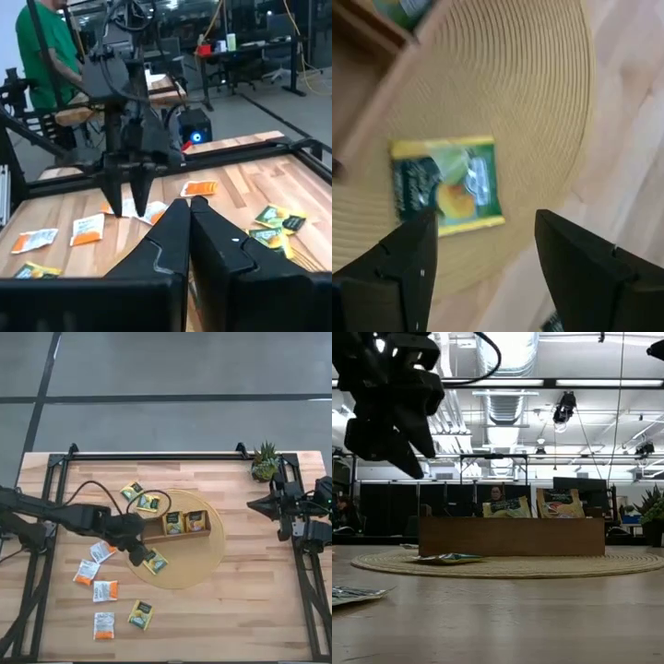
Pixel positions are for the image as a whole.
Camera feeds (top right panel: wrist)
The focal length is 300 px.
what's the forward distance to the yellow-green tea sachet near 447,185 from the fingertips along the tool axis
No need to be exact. approximately 4 inches
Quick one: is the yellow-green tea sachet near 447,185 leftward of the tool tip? yes
